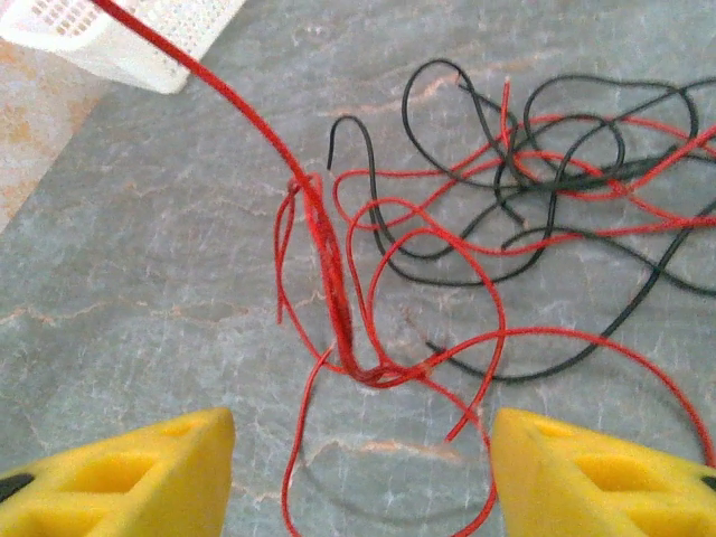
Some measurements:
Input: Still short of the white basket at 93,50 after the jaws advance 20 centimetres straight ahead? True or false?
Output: True.
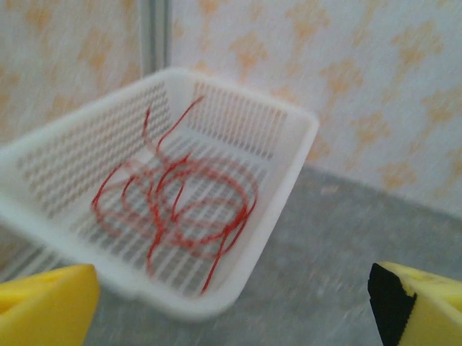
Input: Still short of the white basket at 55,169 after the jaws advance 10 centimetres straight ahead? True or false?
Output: True.
